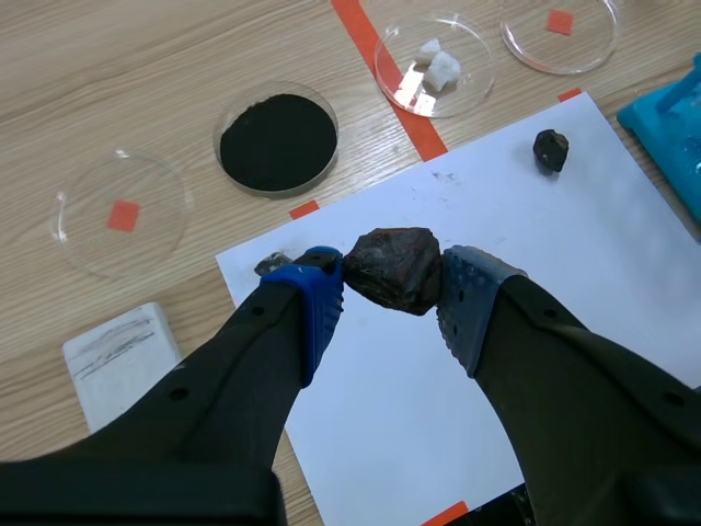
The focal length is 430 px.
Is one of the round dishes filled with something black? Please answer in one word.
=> Yes
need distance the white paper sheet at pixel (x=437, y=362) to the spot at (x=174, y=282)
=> 17.8 centimeters.
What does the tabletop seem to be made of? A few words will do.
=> Light wood or wood-look laminate
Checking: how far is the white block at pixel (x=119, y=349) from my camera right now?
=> 25.8 centimeters.
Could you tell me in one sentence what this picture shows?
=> A gripper holds a dark rock above a wooden table set with paper, round clear dishes and a few other mineral-like pieces.
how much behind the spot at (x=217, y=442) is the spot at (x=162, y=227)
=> 22.0 centimeters.
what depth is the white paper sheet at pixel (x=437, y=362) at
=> 26.7 centimeters.
